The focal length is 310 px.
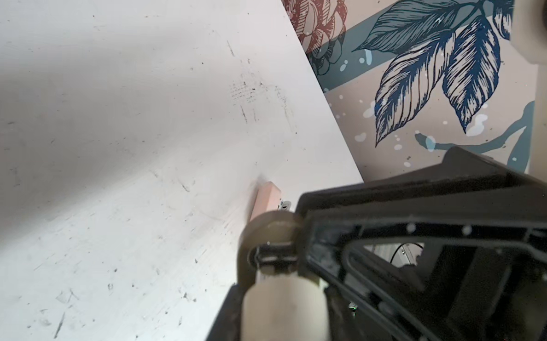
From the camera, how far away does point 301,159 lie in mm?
458

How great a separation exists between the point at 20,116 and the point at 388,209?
0.740 feet

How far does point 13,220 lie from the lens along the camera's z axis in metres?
0.19

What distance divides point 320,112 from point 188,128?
30.3 centimetres

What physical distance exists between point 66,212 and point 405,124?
1.828ft

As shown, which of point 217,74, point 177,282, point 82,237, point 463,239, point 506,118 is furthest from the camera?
point 506,118

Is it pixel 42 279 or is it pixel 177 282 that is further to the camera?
pixel 177 282

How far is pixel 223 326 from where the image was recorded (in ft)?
0.27

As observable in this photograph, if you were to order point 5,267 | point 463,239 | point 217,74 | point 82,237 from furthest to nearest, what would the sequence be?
point 217,74, point 82,237, point 5,267, point 463,239

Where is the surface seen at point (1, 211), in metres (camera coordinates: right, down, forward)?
(-0.154, 0.020, 0.185)

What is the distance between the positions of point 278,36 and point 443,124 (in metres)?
0.34

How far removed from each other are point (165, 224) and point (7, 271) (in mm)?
100

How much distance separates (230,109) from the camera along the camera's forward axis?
0.36 meters

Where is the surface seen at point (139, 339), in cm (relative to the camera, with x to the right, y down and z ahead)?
(-9.0, 10.4, 23.0)

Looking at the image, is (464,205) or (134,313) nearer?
(464,205)

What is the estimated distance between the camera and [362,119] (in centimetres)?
63.2

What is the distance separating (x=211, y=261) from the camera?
292 millimetres

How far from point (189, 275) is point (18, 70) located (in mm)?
185

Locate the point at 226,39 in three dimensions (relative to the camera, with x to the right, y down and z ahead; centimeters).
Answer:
(-6.1, -16.1, 38.8)

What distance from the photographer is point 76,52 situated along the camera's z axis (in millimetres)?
235

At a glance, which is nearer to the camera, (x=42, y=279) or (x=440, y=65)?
(x=42, y=279)

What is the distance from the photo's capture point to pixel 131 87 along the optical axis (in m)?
0.27

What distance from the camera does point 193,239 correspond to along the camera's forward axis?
0.923ft
